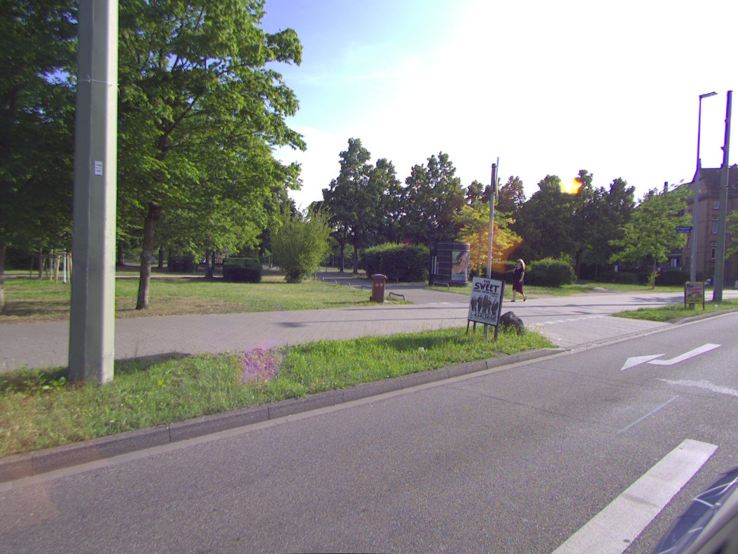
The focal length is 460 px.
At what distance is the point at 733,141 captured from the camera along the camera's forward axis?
2593 cm

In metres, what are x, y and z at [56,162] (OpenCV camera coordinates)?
(-11.46, -4.04, 16.04)

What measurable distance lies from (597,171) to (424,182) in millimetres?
22548

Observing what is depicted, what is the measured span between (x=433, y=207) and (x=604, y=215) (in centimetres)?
2175

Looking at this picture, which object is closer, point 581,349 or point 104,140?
point 104,140

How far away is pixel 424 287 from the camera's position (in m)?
25.5

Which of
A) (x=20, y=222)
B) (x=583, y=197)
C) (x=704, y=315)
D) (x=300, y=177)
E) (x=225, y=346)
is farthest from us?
(x=583, y=197)

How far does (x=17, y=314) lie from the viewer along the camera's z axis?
9.06m

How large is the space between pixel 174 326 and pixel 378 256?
1095 inches

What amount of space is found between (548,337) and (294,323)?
5.42 metres

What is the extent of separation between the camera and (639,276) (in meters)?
53.7

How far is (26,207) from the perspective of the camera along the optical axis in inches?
333

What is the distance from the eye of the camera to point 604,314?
15218mm

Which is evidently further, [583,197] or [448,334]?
[583,197]

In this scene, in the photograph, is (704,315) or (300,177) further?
(704,315)

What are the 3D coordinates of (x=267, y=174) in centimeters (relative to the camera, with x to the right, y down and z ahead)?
(-255, -247, 1130)

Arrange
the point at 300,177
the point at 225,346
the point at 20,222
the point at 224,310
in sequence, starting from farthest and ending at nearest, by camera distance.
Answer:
the point at 300,177
the point at 224,310
the point at 20,222
the point at 225,346

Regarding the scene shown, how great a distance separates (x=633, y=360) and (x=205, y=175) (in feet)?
34.5

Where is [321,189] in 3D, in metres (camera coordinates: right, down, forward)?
(-5.12, -8.94, 48.23)

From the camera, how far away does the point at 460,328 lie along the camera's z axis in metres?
10.0

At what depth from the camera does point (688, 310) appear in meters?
17.7

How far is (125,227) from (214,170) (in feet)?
12.3

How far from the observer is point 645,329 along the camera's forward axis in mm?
12673
